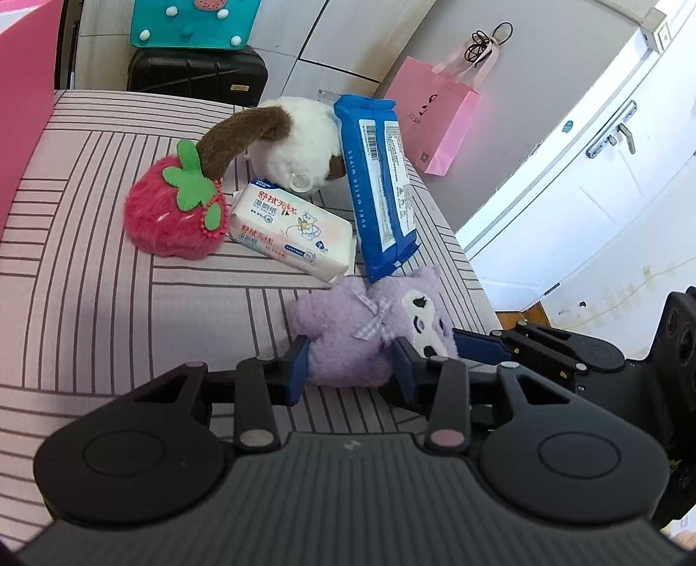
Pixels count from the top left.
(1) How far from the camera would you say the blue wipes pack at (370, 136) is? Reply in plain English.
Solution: The blue wipes pack at (370, 136) sits about 0.205 metres away.
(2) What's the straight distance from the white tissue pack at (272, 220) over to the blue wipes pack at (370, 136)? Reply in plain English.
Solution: Estimated: 0.087 metres.
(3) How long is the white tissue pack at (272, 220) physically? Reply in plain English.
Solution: 0.085 metres or so.
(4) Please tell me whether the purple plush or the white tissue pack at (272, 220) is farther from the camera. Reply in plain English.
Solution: The white tissue pack is farther.
